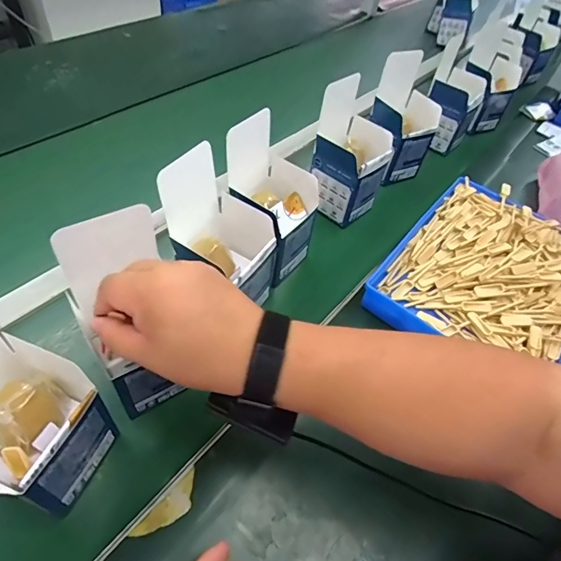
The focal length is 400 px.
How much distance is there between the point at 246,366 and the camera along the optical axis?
272 millimetres

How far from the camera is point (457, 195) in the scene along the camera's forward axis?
2.035 feet

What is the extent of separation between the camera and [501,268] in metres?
0.525

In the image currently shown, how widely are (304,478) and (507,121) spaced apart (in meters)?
0.882

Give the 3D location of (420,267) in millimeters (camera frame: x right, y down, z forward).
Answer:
(190, -18, 542)

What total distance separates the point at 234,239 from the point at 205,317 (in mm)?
226

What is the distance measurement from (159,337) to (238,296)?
63 millimetres

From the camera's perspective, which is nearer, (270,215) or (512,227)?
(270,215)

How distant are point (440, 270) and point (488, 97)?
0.470 meters

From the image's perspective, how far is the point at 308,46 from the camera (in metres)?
1.152

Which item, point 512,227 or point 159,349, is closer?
point 159,349

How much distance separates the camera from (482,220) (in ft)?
1.904

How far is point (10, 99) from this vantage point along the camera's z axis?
731mm

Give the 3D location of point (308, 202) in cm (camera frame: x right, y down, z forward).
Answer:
(3.6, -9.9, 50.4)

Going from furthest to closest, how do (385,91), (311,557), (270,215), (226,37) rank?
1. (226,37)
2. (385,91)
3. (270,215)
4. (311,557)

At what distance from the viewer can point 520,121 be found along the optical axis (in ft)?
2.949

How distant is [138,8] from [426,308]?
2091 mm

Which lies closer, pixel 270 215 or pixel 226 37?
pixel 270 215

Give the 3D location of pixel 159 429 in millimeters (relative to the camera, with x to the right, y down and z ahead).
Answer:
(-127, 157, 420)

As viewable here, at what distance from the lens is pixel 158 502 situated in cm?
35.2

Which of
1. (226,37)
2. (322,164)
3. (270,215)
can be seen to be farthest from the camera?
(226,37)

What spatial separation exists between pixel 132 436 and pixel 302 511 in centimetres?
18.1

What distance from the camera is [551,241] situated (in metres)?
0.566
